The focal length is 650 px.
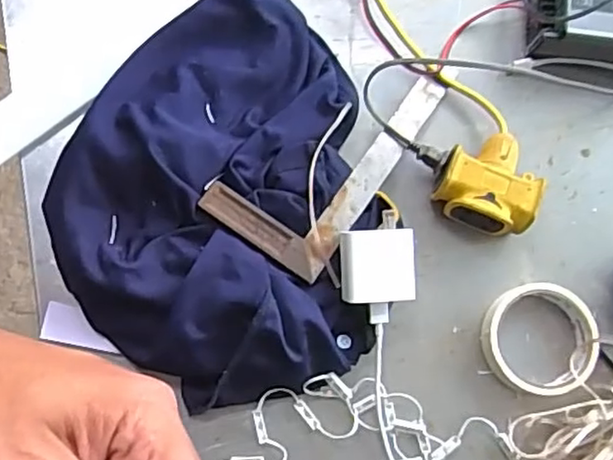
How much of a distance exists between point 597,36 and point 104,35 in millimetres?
456

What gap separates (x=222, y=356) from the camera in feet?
1.65

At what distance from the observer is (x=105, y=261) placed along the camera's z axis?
50.5 centimetres

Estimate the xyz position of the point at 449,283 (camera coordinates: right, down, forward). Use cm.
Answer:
(12.5, 4.7, 56.9)

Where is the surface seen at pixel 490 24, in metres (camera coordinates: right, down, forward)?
(0.177, -0.198, 0.628)

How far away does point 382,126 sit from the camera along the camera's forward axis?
570 mm

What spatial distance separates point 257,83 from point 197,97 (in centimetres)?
5.5

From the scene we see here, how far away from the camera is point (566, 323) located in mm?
573

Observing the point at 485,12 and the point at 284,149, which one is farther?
the point at 485,12

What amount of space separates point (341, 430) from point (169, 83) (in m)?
0.33

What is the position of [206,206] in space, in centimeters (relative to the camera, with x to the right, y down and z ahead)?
(-8.2, -1.9, 52.4)

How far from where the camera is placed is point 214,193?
0.53 m

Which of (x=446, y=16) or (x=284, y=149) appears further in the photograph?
(x=446, y=16)

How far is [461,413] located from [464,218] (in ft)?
0.54

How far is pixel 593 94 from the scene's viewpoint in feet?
2.02

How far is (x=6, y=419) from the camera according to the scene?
210 mm

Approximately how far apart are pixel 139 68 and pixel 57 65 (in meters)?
0.10

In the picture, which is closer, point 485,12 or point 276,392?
point 276,392

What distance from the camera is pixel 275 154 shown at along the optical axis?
0.54 metres

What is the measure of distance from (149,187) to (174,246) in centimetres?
5.4

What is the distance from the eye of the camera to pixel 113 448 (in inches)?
8.71
